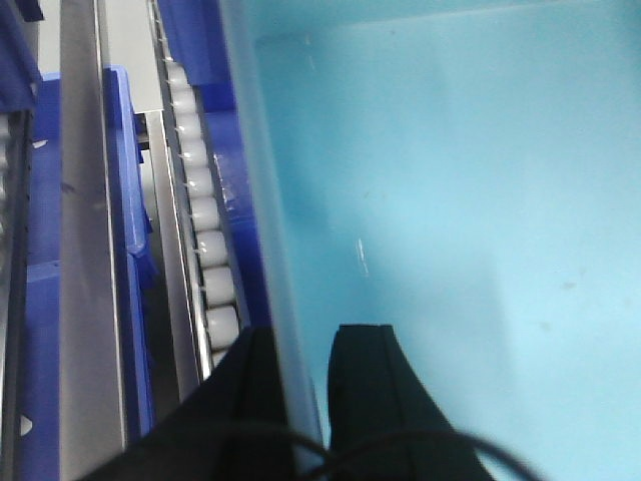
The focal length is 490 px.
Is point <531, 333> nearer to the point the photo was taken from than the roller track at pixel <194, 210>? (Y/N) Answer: Y
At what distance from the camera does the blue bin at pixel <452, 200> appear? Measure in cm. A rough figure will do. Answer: 19
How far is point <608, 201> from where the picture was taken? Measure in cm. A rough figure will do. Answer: 19
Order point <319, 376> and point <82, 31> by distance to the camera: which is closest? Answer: point <319, 376>
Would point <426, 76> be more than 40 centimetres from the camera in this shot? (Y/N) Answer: N
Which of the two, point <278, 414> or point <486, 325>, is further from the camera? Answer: point <486, 325>
